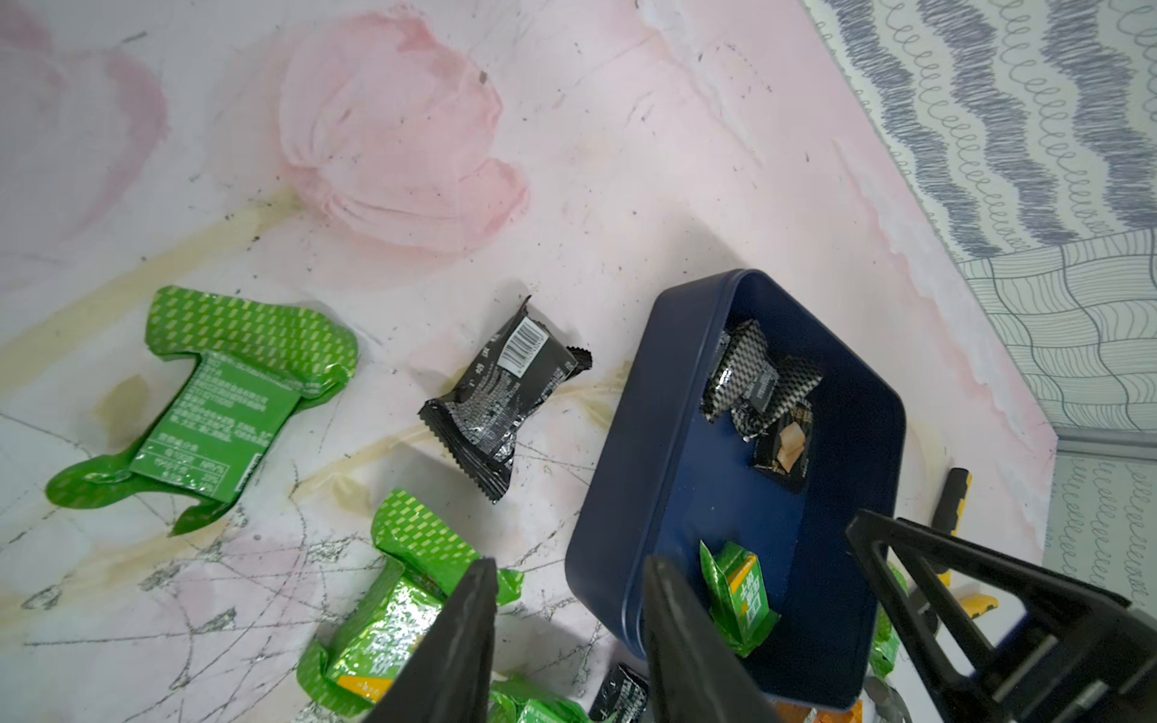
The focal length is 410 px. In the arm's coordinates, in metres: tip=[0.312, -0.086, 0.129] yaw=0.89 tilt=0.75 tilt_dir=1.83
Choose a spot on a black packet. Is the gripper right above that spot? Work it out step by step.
Black packet: pixel (524, 363)
Going straight down, the gripper lands at: (456, 491)
Gap right in the image ≈ 0.023 m
Gap up in the image ≈ 0.056 m
Image right, in the arm's axes = (cos(yaw), sin(yaw)) = (cos(0.89), sin(0.89)) = (0.629, 0.777)
Image up, in the arm's axes = (-sin(yaw), cos(yaw)) = (-0.777, 0.629)
Move = gap right * image right + gap up * image up = 0.023 * (0.629, 0.777) + 0.056 * (-0.777, 0.629) = (-0.029, 0.053) m
New position = tip + move = (0.312, -0.086) + (-0.029, 0.053) = (0.283, -0.033) m
Distance to move = sqrt((-0.029)^2 + 0.053^2) = 0.060 m
Lined up (within 0.02 m)? 0.060 >= 0.02, so no
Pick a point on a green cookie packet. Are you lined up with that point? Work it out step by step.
Green cookie packet: pixel (347, 679)
Going straight down, the gripper lands at: (456, 491)
Gap right in the image ≈ -0.042 m
Gap up in the image ≈ -0.059 m
Image right, in the arm's axes = (cos(yaw), sin(yaw)) = (cos(0.89), sin(0.89)) = (0.629, 0.777)
Image up, in the arm's axes = (-sin(yaw), cos(yaw)) = (-0.777, 0.629)
Move = gap right * image right + gap up * image up = -0.042 * (0.629, 0.777) + (-0.059) * (-0.777, 0.629) = (0.019, -0.070) m
New position = tip + move = (0.312, -0.086) + (0.019, -0.070) = (0.331, -0.156) m
Distance to move = sqrt(0.019^2 + (-0.070)^2) = 0.073 m
Lined up (within 0.02 m)? 0.073 >= 0.02, so no
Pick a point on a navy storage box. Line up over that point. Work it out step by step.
Navy storage box: pixel (701, 498)
Going straight down, the gripper lands at: (456, 491)
Gap right in the image ≈ 0.157 m
Gap up in the image ≈ -0.019 m
Image right, in the arm's axes = (cos(yaw), sin(yaw)) = (cos(0.89), sin(0.89)) = (0.629, 0.777)
Image up, in the arm's axes = (-sin(yaw), cos(yaw)) = (-0.777, 0.629)
Move = gap right * image right + gap up * image up = 0.157 * (0.629, 0.777) + (-0.019) * (-0.777, 0.629) = (0.114, 0.110) m
New position = tip + move = (0.312, -0.086) + (0.114, 0.110) = (0.426, 0.024) m
Distance to move = sqrt(0.114^2 + 0.110^2) = 0.158 m
Already lined up (within 0.02 m)? 0.158 >= 0.02, so no
